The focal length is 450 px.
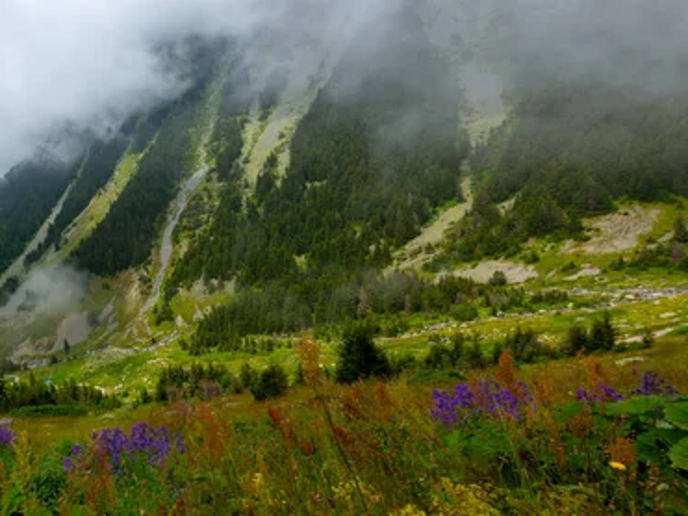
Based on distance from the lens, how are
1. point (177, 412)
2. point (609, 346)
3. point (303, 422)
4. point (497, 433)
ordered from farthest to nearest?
point (609, 346)
point (177, 412)
point (303, 422)
point (497, 433)

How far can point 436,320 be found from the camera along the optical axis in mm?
59697

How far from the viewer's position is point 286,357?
58.1 m

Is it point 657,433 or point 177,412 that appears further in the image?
point 177,412

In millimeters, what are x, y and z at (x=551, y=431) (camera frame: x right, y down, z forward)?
(1182, 1006, 2785)

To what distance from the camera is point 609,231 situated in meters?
77.2

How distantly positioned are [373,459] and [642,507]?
4.46 feet

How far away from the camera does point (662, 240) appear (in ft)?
237

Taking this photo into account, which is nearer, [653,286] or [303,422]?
[303,422]

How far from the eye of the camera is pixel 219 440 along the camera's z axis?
288 centimetres

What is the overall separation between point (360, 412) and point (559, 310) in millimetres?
51283

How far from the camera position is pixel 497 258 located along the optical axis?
8136cm

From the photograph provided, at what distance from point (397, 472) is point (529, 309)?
56040 millimetres

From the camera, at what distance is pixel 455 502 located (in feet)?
6.45

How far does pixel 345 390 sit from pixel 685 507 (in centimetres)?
247

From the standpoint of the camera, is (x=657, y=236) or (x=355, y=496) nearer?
(x=355, y=496)

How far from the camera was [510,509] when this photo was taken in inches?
92.7

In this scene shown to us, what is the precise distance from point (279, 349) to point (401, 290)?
2166 centimetres

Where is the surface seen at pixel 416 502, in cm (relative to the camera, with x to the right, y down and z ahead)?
(39, 138, 263)

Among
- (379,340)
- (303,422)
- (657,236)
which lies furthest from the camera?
(657,236)

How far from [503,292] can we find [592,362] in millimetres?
61143

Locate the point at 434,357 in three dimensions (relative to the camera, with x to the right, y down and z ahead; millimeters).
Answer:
(5130, 5804, 27296)

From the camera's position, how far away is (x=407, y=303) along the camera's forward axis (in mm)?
68560
